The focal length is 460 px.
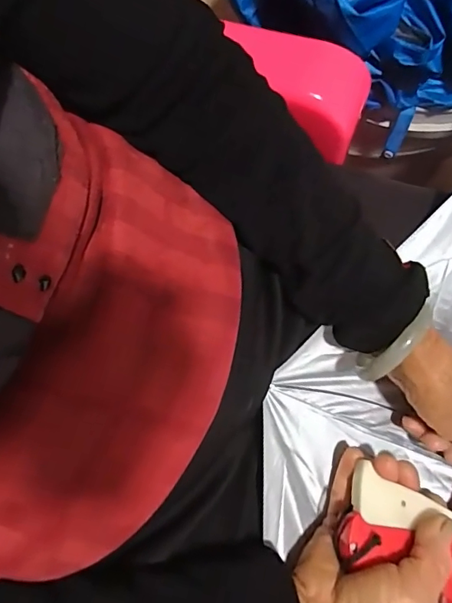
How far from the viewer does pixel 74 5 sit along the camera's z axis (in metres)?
0.20

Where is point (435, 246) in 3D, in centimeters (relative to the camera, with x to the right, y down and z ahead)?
(15.3, -4.1, 32.3)

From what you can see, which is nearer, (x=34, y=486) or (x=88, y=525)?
(x=34, y=486)

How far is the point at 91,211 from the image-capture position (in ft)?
0.76

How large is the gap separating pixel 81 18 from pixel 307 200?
14.9 centimetres

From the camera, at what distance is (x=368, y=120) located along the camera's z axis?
1.576 feet

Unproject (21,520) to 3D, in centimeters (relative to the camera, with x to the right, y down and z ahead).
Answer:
(-9.1, 9.7, 22.6)

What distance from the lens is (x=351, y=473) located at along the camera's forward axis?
0.33 meters

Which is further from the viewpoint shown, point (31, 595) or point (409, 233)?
point (409, 233)

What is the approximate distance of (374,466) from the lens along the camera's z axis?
328 millimetres

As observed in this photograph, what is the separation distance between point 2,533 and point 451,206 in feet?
1.07

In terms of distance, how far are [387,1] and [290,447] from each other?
345 millimetres

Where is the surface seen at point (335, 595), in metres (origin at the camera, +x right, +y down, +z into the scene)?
(0.065, 0.170, 0.286)

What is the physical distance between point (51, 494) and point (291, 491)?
0.18m

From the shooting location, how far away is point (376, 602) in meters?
0.28

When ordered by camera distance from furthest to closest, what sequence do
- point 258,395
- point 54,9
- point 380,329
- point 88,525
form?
point 258,395 → point 380,329 → point 88,525 → point 54,9

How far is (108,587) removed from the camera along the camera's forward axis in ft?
0.91

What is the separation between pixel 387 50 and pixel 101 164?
0.30 metres

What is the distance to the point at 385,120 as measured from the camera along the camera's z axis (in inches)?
18.84

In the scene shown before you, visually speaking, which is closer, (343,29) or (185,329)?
(185,329)

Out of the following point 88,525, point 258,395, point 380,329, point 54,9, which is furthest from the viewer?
point 258,395

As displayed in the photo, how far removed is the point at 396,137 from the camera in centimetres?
47.4

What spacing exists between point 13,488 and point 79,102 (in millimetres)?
185
